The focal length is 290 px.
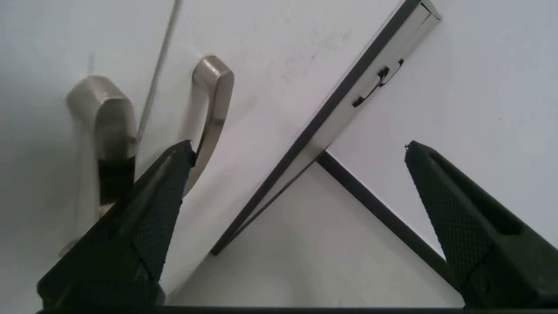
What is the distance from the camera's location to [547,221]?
823mm
